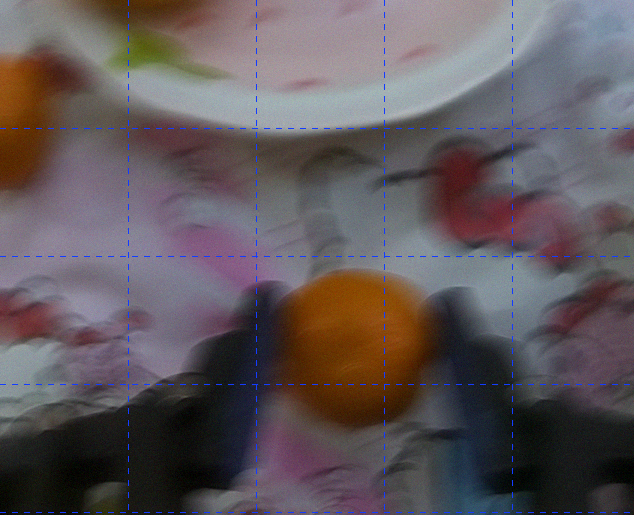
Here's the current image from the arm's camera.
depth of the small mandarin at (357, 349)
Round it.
4 inches
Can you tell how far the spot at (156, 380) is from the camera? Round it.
6 inches
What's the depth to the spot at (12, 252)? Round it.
5 inches
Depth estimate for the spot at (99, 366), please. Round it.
5 inches
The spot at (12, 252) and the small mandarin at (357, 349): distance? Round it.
5 inches
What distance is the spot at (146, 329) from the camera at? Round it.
6 inches
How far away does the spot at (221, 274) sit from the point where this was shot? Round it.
6 inches
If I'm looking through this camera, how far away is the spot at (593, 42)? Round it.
6 inches
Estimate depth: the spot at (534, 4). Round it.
5 inches
